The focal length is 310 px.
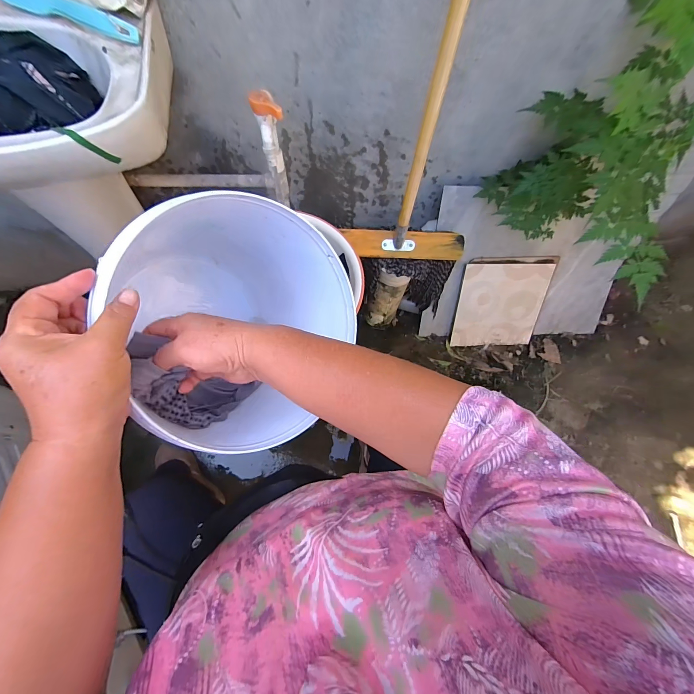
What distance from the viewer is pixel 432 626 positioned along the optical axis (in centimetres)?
18.0

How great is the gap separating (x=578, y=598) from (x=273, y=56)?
84.0 cm

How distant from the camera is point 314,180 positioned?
2.776 feet

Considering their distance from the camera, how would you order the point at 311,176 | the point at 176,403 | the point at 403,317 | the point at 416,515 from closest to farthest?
the point at 416,515 → the point at 176,403 → the point at 311,176 → the point at 403,317

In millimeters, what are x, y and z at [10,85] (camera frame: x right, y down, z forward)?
(-378, -293, 353)

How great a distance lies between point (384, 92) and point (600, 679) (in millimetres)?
887

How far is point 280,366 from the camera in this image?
10.49 inches

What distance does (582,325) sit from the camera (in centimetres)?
116.5

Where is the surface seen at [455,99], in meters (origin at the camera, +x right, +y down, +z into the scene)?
(0.247, -0.563, 0.713)

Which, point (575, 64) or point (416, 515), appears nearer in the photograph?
point (416, 515)

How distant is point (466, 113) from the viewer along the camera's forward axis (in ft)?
2.45

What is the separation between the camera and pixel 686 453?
100.0 cm

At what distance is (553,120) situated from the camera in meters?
0.69

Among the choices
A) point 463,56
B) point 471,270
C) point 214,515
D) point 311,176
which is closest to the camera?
point 214,515

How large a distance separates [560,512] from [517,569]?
40 millimetres

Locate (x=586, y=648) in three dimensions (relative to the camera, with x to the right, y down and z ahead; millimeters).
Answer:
(102, 129, 134)

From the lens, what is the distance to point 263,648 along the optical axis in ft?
0.66

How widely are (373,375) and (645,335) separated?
1463 millimetres

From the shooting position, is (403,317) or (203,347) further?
(403,317)

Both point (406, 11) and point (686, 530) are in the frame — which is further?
point (686, 530)

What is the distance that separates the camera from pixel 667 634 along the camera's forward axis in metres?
0.13

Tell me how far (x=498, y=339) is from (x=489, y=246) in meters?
0.33

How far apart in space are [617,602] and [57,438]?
0.32 m
